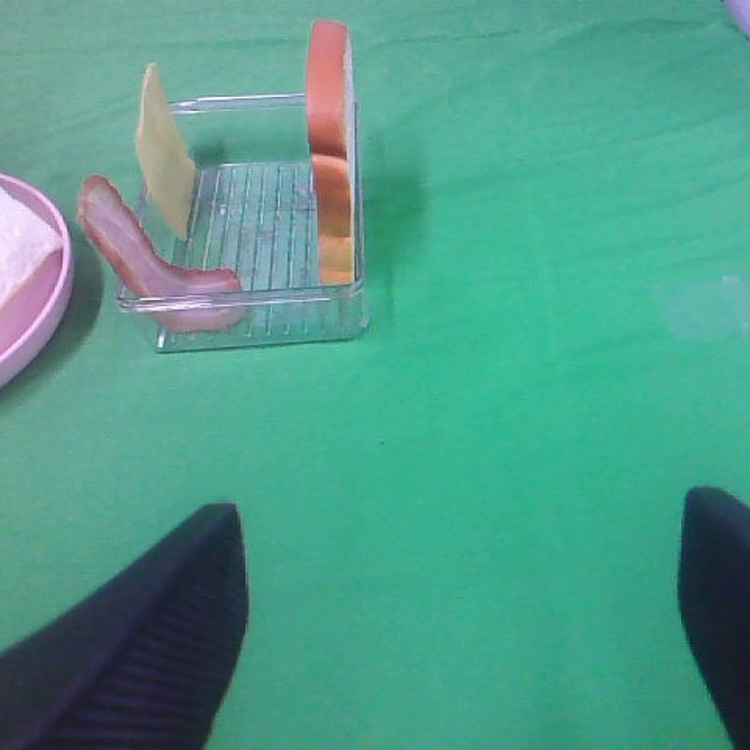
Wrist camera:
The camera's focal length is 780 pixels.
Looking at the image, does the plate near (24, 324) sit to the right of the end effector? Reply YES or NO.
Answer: NO
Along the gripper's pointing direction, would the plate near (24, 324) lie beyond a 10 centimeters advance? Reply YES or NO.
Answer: YES
